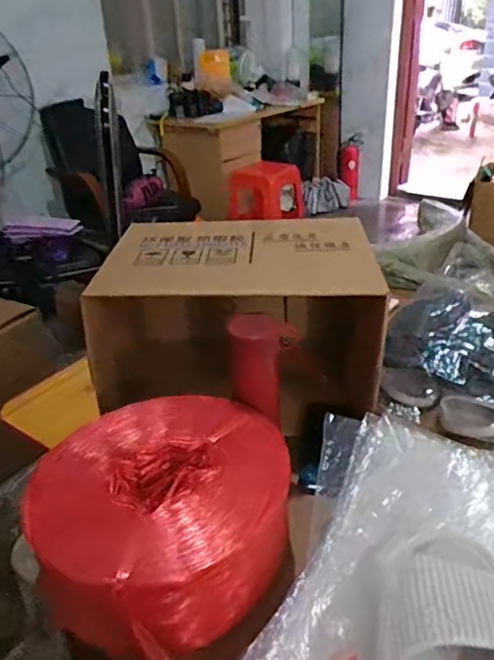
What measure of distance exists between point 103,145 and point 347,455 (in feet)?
4.666

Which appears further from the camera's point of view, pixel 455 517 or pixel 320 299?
pixel 320 299

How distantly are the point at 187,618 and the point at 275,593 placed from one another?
5.22 inches

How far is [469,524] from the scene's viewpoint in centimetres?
58.3

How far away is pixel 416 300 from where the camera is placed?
90.2 cm

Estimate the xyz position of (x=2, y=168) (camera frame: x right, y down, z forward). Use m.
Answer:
(-0.929, -0.614, 2.036)

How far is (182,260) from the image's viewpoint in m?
0.779

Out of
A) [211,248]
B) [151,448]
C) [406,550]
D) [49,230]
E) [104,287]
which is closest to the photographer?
[406,550]

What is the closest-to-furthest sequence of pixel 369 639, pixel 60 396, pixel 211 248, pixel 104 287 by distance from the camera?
pixel 369 639 < pixel 104 287 < pixel 211 248 < pixel 60 396

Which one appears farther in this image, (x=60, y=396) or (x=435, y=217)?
(x=435, y=217)

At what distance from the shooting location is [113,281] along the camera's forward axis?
29.28 inches

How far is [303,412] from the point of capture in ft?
2.543

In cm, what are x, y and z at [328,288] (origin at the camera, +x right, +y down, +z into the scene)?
(11.0, -5.6, 72.2)

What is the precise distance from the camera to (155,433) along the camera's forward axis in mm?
648

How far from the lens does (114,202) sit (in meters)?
1.941

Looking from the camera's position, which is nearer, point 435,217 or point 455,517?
point 455,517

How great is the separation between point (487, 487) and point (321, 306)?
28.5cm

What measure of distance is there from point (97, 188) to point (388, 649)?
1.693 m

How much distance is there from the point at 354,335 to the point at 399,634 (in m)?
0.357

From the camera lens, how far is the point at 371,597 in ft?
1.711

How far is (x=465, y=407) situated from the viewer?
0.825 meters

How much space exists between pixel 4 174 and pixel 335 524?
78.52 inches

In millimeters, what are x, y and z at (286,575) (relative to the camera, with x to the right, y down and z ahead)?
(46, 289, 629)
